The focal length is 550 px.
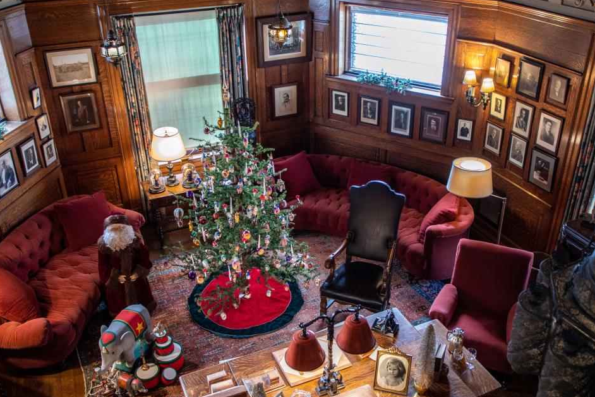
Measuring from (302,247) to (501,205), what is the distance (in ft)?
8.14

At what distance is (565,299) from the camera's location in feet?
5.04

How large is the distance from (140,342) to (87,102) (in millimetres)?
3185

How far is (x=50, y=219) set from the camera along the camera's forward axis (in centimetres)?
603

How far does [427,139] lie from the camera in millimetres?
7061

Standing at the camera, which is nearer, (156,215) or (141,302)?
(141,302)

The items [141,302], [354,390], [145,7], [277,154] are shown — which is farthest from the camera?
[277,154]

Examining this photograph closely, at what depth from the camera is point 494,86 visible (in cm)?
623

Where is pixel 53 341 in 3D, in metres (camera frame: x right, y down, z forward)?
(-2.09, 1.22, 4.79)

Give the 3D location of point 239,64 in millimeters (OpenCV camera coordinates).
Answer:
(-762, -1772, 7332)

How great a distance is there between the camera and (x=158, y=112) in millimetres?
7249

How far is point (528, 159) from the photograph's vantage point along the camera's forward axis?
19.6 ft

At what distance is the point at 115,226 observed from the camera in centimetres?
517

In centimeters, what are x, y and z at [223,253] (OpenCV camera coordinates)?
(-72, 54, 542)

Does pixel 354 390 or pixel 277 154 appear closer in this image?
pixel 354 390

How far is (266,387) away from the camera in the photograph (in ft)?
12.4

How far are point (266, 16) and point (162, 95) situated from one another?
1685 millimetres

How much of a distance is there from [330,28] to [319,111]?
118 cm

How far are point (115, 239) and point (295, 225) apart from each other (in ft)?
8.16

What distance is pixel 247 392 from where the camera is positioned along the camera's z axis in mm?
3600

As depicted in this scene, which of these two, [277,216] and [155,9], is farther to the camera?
[155,9]

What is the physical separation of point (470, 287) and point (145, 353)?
9.84 ft

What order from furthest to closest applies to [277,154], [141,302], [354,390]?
[277,154], [141,302], [354,390]
